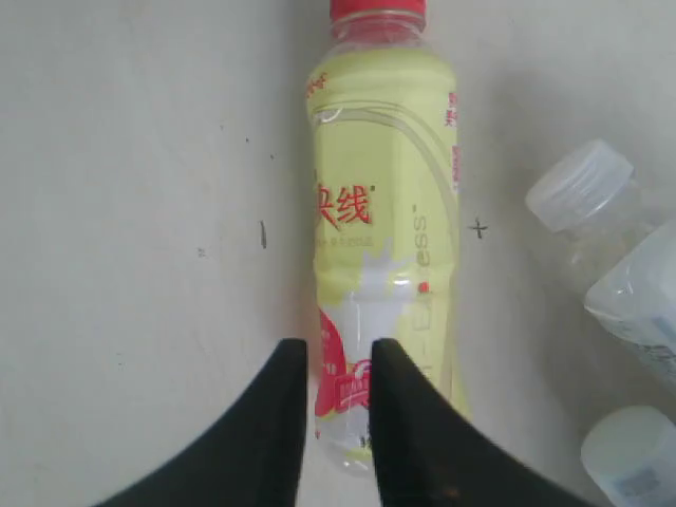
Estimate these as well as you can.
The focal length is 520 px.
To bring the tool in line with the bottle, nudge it right.
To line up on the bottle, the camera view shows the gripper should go up.
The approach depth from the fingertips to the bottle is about nine centimetres.
